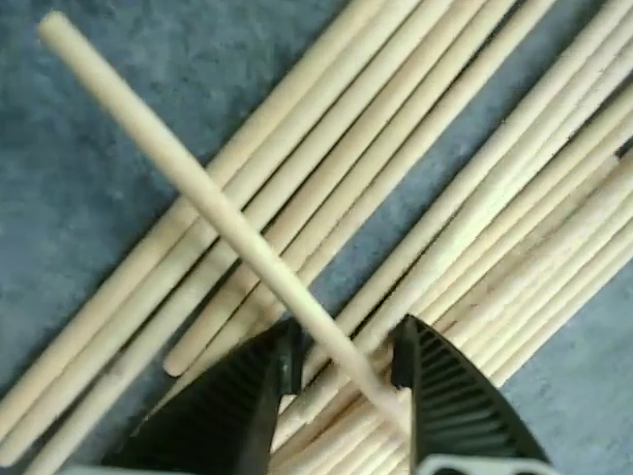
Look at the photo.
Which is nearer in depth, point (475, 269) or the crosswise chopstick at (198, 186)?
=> The crosswise chopstick at (198, 186).
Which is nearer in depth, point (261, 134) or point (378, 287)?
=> Point (261, 134).
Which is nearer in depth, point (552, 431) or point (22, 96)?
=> Point (22, 96).
